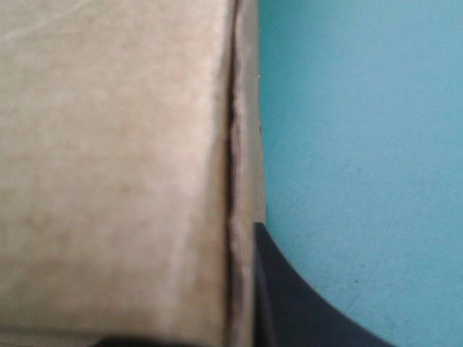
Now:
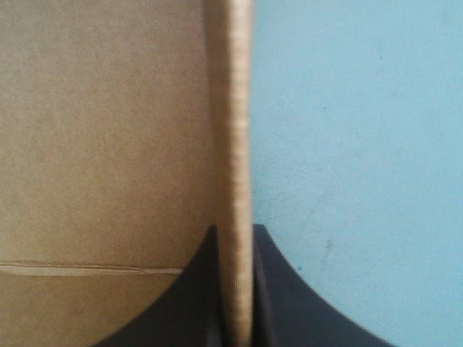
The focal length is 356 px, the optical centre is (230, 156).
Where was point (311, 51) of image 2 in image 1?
[452, 69]
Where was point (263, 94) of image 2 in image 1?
[378, 138]
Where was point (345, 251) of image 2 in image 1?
out of view
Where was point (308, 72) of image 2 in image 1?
[454, 100]
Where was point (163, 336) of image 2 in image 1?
on the gripper
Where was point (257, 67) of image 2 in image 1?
[362, 97]
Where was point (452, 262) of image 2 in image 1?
out of view
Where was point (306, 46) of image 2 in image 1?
[442, 62]
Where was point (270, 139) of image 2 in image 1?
[402, 215]
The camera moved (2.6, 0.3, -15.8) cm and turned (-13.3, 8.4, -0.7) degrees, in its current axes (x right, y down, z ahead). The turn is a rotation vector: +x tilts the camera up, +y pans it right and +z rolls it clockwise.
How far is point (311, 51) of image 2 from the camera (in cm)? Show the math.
In image 1: (452, 69)
Lens distortion: small
Without the rotation = (452, 69) rotated by (13.3, -8.4, 0.7) degrees = (401, -12)
Shift in x = 401 - 311 = 90 px
Pixels from centre = 401 - 230 = 171 px
Depth = (focal length * move right - pixels from centre * move ahead) / shift = (356 * 2.6 - 171 * (-15.8)) / 90 = (925.6 - (-2701.8)) / 90 = 3627.4 / 90 = 40.3 cm
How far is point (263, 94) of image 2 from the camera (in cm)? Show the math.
In image 1: (378, 138)
Lens distortion: small
Without the rotation = (378, 138) rotated by (13.3, -8.4, 0.7) degrees = (325, 57)
Shift in x = 325 - 263 = 62 px
Pixels from centre = 325 - 230 = 95 px
Depth = (focal length * move right - pixels from centre * move ahead) / shift = (356 * 2.6 - 95 * (-15.8)) / 62 = (925.6 - (-1501)) / 62 = 2426.6 / 62 = 39.1 cm
